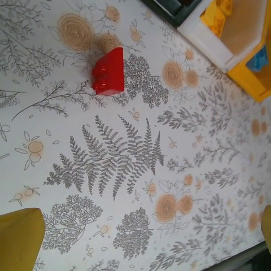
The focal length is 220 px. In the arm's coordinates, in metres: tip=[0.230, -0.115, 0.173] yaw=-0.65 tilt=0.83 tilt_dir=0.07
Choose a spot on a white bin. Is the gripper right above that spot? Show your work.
White bin: at (206, 42)
Going straight down, the gripper lands at: (50, 178)
Gap right in the picture ≈ 0.202 m
Gap up in the picture ≈ 0.181 m
Picture right, in the arm's axes = (cos(yaw), sin(yaw)) = (cos(-0.65), sin(-0.65)) = (0.796, -0.605)
Picture up, in the arm's axes = (-sin(yaw), cos(yaw)) = (0.605, 0.796)
Move = gap right * picture right + gap up * picture up = 0.202 * (0.796, -0.605) + 0.181 * (0.605, 0.796) = (0.270, 0.022) m
Goal = tip + move = (0.230, -0.115) + (0.270, 0.022) = (0.500, -0.093) m
Length of the move = sqrt(0.270^2 + 0.022^2) = 0.271 m
Lined up (within 0.02 m)? 0.271 >= 0.02, so no
